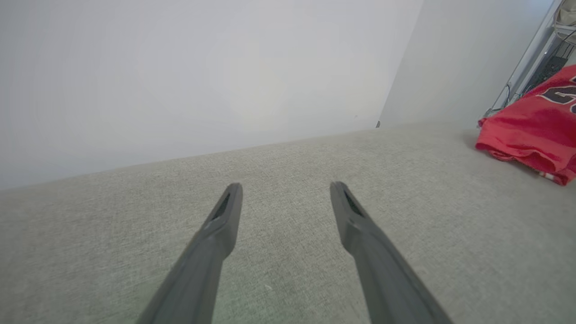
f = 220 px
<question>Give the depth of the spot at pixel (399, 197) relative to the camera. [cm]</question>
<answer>Its depth is about 21.9 centimetres.</answer>
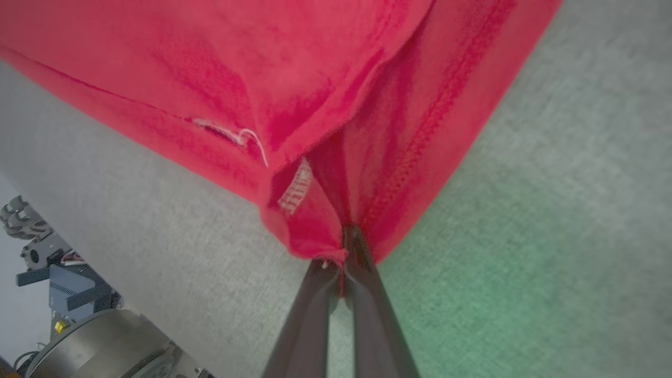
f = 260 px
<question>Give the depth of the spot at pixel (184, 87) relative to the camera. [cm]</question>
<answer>Its depth is about 9.8 centimetres.</answer>
